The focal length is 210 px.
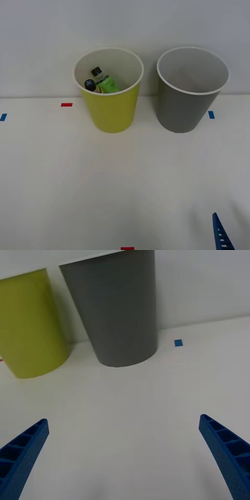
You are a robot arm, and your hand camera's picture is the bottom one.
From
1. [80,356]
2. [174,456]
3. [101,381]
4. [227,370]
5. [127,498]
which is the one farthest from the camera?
[80,356]

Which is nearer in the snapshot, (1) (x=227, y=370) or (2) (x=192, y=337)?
(1) (x=227, y=370)

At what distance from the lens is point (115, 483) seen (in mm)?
248

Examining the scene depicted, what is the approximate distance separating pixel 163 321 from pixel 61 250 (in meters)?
0.331

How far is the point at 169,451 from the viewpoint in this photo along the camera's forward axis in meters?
0.268

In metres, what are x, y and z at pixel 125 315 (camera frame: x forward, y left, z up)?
(0.396, -0.002, 0.118)

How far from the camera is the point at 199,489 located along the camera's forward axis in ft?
0.736

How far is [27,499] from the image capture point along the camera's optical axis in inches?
9.96

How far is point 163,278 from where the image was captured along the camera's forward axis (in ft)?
1.713

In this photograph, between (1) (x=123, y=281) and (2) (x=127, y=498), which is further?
(1) (x=123, y=281)

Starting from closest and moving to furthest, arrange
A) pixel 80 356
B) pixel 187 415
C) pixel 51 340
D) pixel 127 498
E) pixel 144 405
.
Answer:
pixel 127 498
pixel 187 415
pixel 144 405
pixel 51 340
pixel 80 356

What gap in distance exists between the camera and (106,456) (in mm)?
280

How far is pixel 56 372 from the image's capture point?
50.8 cm

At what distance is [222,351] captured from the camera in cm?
43.8

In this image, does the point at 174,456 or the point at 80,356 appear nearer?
the point at 174,456

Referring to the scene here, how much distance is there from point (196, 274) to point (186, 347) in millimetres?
201

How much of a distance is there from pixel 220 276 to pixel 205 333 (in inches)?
6.00

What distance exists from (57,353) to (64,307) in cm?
15.2

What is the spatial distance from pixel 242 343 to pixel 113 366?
295 mm

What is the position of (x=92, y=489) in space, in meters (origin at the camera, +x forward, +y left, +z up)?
(0.248, 0.039, -0.135)

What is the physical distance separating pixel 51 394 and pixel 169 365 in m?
0.257

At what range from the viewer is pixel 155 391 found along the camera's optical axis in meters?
0.373

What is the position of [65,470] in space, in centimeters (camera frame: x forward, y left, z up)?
(27.5, 7.8, -12.6)
